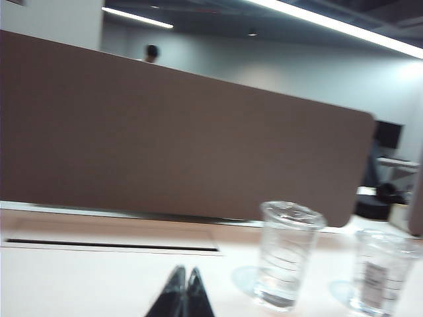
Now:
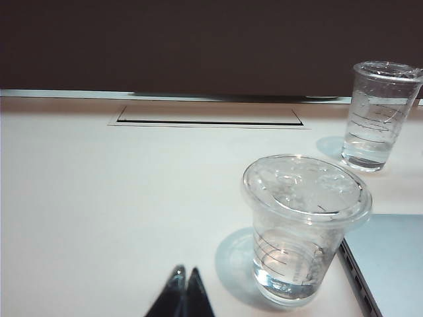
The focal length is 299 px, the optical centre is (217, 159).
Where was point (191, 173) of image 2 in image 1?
out of view
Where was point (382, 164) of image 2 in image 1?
[293, 302]
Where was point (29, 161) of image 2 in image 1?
out of view
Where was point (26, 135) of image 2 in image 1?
out of view
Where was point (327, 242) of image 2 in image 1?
out of view
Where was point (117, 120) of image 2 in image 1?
[4, 239]
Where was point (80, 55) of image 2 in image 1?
out of view
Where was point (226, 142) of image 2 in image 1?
[134, 273]
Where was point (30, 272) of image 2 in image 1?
out of view
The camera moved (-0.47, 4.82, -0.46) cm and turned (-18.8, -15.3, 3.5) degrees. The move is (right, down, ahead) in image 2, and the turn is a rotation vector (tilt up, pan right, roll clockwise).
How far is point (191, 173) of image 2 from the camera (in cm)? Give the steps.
Match in image 1: out of view, so can't triangulate
Depth ≈ 44.8 cm
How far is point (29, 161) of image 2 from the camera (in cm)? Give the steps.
Match in image 1: out of view, so can't triangulate
Depth ≈ 46.5 cm
